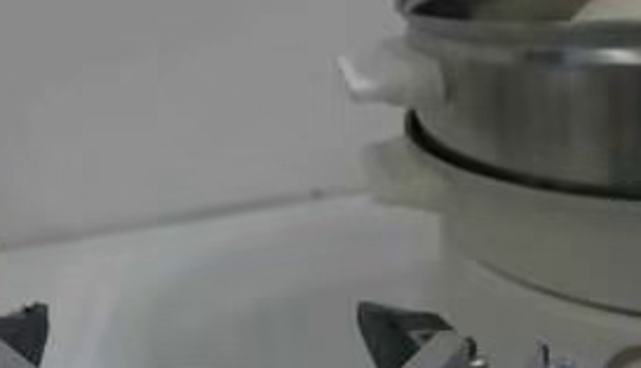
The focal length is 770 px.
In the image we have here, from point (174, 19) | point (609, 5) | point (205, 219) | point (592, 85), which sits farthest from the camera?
point (205, 219)

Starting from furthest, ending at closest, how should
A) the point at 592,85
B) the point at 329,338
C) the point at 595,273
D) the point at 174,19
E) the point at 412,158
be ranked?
the point at 174,19, the point at 329,338, the point at 412,158, the point at 595,273, the point at 592,85

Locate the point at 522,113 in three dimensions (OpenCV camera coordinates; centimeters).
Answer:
(8.6, -3.1, 36.0)

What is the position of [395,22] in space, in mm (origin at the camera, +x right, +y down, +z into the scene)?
(66, -148, 723)

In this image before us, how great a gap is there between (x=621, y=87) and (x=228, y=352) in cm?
31.7

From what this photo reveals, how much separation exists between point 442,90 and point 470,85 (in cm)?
2.2

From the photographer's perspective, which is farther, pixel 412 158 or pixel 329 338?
pixel 329 338

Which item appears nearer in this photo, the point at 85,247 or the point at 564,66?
the point at 564,66

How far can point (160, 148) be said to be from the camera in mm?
741

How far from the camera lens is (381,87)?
0.402 metres

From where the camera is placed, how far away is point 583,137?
34.3 centimetres

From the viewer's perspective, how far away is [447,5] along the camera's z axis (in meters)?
0.490

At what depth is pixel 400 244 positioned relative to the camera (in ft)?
2.167

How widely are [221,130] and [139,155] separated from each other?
3.35 inches

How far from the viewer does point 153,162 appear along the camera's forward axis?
2.445 ft

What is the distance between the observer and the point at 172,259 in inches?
27.08

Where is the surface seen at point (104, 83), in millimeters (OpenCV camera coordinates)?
(-206, -96, 713)

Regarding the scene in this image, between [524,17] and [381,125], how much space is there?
24.6cm

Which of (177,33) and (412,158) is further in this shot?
(177,33)

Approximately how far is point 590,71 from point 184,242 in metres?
0.462

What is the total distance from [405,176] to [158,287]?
28.7 centimetres

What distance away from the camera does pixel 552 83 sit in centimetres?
34.3

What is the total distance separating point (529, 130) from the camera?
14.17 inches
